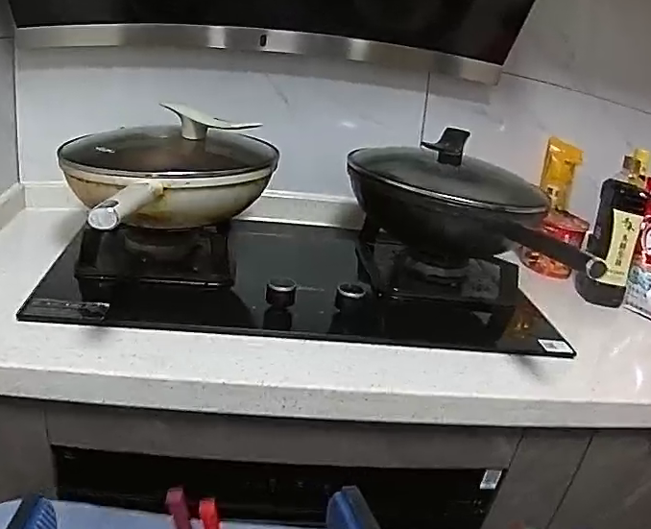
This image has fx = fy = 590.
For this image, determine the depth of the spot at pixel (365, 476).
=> 70.7 centimetres.
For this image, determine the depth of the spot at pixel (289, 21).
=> 97.3 centimetres.
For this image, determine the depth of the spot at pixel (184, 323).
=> 71.4 centimetres.
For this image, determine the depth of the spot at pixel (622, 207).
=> 95.0 centimetres.
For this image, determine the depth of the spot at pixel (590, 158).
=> 122.3 centimetres.
